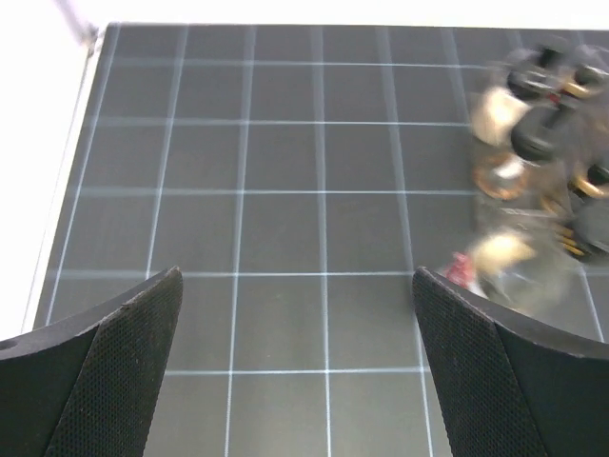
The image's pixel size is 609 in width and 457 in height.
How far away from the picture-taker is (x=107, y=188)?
47.4 cm

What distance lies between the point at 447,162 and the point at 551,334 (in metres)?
0.46

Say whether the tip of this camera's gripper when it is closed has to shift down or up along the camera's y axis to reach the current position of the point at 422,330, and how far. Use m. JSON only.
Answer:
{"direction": "down", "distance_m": 0.019}

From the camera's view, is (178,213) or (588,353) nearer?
(588,353)

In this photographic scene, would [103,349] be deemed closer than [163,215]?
Yes

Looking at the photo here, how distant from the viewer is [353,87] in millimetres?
544

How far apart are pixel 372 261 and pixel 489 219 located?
6.43 inches

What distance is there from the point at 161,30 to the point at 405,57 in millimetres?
380

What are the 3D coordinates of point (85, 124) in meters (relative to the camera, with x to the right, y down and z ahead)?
(-0.302, -0.146, 0.508)

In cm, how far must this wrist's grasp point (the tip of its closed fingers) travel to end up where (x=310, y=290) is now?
28.9

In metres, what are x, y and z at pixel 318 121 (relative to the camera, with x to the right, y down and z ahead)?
(0.018, -0.152, 0.520)

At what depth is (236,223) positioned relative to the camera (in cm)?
46.1

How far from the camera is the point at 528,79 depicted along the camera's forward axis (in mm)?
413

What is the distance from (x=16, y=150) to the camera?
454 millimetres

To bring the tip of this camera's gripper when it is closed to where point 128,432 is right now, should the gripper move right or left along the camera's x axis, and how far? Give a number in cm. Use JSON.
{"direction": "left", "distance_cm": 4.6}

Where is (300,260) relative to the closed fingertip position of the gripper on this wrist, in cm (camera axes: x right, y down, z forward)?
(-0.3, 1.7, 29.8)

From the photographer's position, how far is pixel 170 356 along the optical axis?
0.40 meters

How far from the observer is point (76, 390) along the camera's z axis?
0.258 feet

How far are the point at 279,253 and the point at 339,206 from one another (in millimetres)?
98

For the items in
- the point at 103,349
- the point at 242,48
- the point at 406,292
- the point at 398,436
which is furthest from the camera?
the point at 242,48

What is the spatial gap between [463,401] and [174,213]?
1.381ft

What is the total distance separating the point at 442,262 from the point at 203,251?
0.29 metres

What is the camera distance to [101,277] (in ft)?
1.42

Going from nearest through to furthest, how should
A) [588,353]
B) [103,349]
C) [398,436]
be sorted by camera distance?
1. [588,353]
2. [103,349]
3. [398,436]

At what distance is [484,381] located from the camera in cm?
9.2

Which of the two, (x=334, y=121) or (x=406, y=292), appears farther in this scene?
(x=334, y=121)

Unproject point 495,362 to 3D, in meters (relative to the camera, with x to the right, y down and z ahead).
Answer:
(0.045, 0.031, 0.087)
